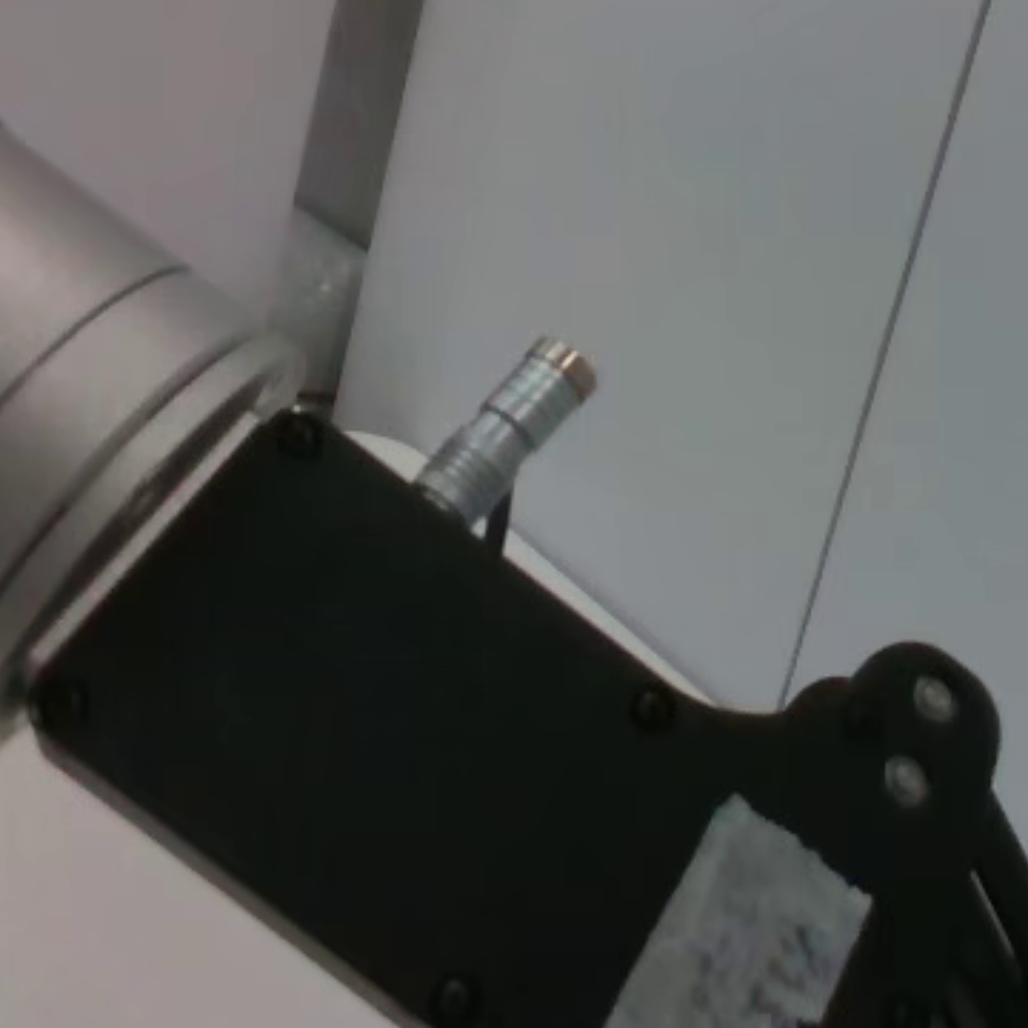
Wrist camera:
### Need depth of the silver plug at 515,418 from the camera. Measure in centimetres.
The camera is 18 cm from the silver plug at 515,418.

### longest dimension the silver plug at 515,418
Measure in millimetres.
Looks like 22 mm.

